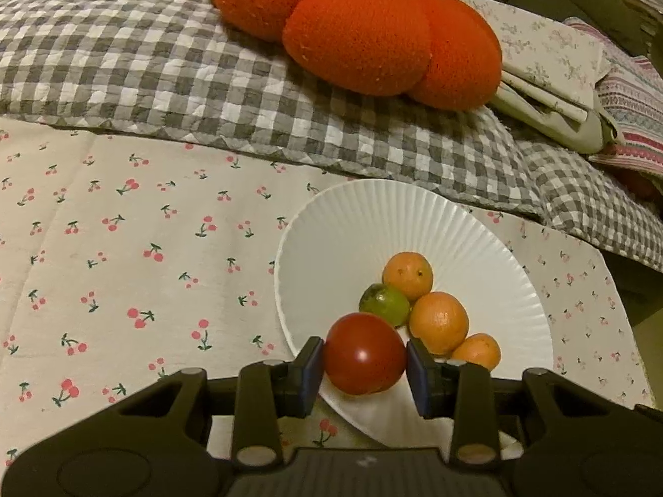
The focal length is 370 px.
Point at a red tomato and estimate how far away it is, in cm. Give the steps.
Position in the image: (365, 359)
Endpoints: (365, 313), (365, 395)
Apparent size = 395 - 313 = 82 px
True size ~ 3.4 cm
Depth = focal length * true size / apparent size = 370 * 3.4 / 82 = 15.3 cm
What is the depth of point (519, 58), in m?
0.495
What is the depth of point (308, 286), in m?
0.218
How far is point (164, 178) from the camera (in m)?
0.252
